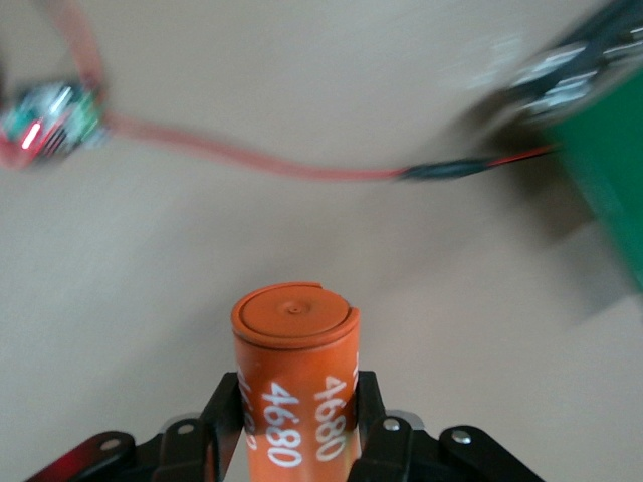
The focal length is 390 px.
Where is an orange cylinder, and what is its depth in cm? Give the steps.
Position in the image: (295, 330)
Endpoints: (239, 382), (356, 382)
Size in pixels = 356 - 239 = 117 px
True size ≈ 4.0 cm
Depth = focal length × true size / size in pixels = 390 × 4.0 / 117 = 13.3 cm
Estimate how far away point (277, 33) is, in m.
0.231
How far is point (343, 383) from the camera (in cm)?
12.9
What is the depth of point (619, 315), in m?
0.296
